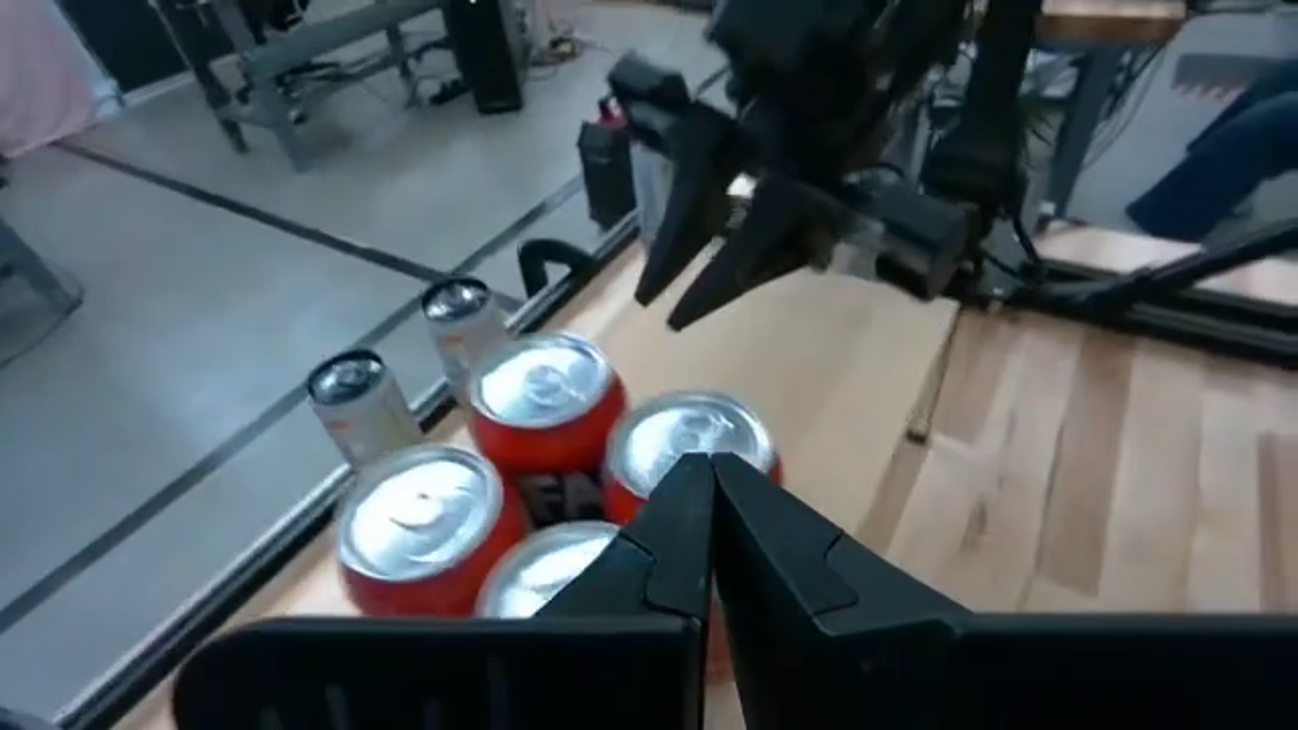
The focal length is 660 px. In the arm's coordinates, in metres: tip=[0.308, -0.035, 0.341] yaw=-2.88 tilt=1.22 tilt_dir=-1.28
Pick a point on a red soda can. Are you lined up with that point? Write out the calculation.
Red soda can: pixel (692, 422)
Spot straight below the gripper: below the picture
Offset right in the picture ≈ -0.003 m
Offset up in the picture ≈ 0.094 m
Picture right, in the arm's axes = (cos(yaw), sin(yaw)) = (cos(-2.88), sin(-2.88)) = (-0.966, -0.259)
Picture up, in the arm's axes = (-sin(yaw), cos(yaw)) = (0.259, -0.966)
Move = offset right · picture right + offset up · picture up = -0.003 · (-0.966, -0.259) + 0.094 · (0.259, -0.966) = (0.027, -0.090) m
New position = tip + move = (0.308, -0.035) + (0.027, -0.090) = (0.335, -0.125) m
Length of the move = √(0.027² + (-0.090)²) = 0.094 m
Lined up (within 0.02 m)? 0.094 ≥ 0.02, so no
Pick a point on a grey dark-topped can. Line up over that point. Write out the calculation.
Grey dark-topped can: pixel (457, 303)
Spot straight below the gripper: below the picture
Offset right in the picture ≈ -0.176 m
Offset up in the picture ≈ 0.347 m
Picture right, in the arm's axes = (cos(yaw), sin(yaw)) = (cos(-2.88), sin(-2.88)) = (-0.966, -0.259)
Picture up, in the arm's axes = (-sin(yaw), cos(yaw)) = (0.259, -0.966)
Move = offset right · picture right + offset up · picture up = -0.176 · (-0.966, -0.259) + 0.347 · (0.259, -0.966) = (0.260, -0.290) m
New position = tip + move = (0.308, -0.035) + (0.260, -0.290) = (0.568, -0.325) m
Length of the move = √(0.260² + (-0.290)²) = 0.389 m
Already lined up (within 0.02 m)? 0.389 ≥ 0.02, so no
